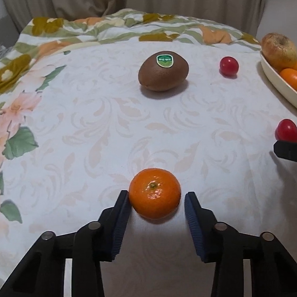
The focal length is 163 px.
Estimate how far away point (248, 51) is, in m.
0.64
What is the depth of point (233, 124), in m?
0.17
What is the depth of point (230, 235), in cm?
6.8
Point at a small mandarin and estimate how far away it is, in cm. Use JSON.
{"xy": [155, 197], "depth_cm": 10.0}
